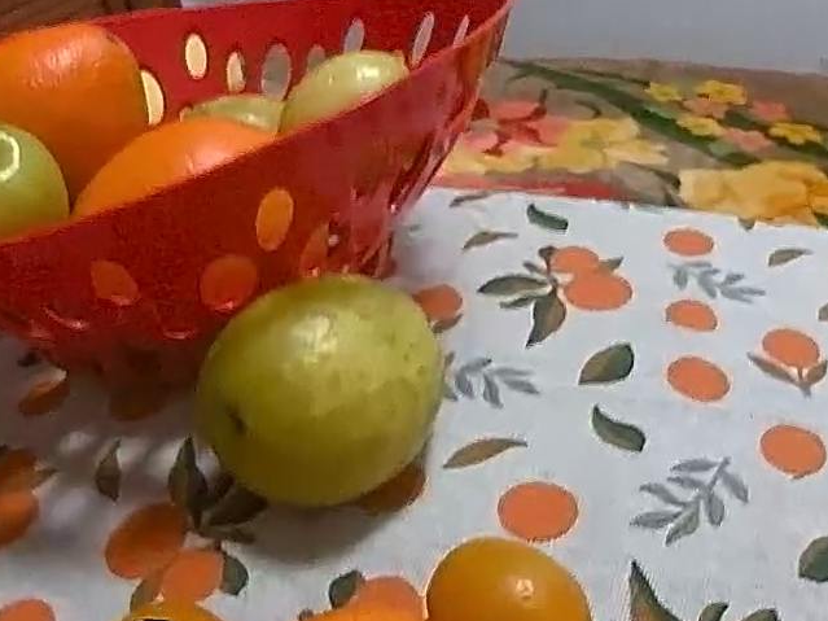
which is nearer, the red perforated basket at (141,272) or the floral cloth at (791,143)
red perforated basket
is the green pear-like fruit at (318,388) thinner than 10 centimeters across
yes
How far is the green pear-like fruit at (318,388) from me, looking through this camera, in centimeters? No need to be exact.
18
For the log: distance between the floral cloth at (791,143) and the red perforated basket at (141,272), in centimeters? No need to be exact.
109
